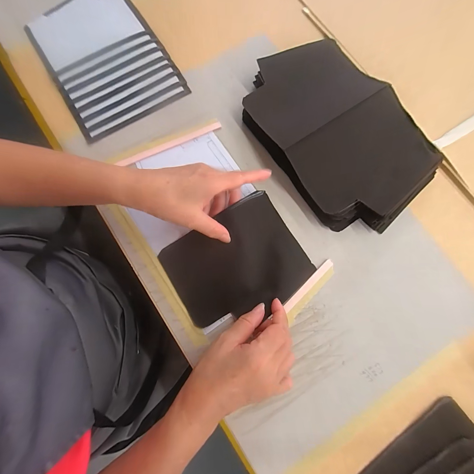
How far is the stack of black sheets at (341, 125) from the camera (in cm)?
33.2
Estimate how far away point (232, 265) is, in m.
0.31
